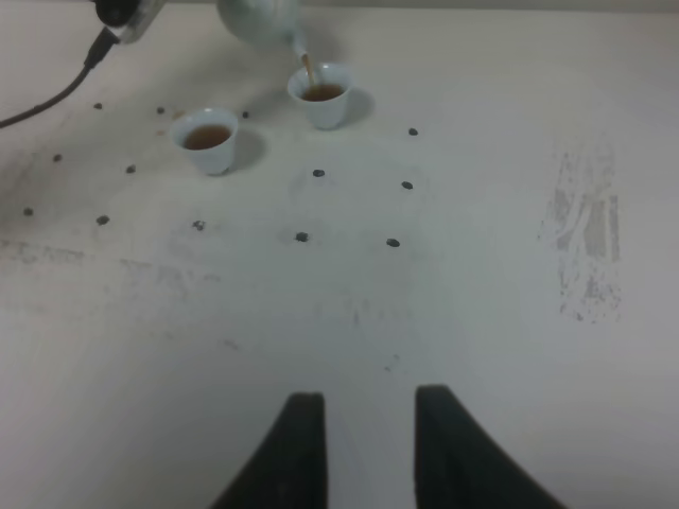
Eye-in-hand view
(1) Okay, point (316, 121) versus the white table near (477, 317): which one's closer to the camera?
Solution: The white table near (477, 317).
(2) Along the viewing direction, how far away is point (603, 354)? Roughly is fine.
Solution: Approx. 42 cm.
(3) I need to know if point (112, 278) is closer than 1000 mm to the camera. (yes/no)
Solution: Yes.
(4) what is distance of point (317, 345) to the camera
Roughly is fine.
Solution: Approx. 44 cm.
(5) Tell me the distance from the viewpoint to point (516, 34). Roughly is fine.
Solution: Approx. 67 cm.
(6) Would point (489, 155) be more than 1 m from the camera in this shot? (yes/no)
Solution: No.
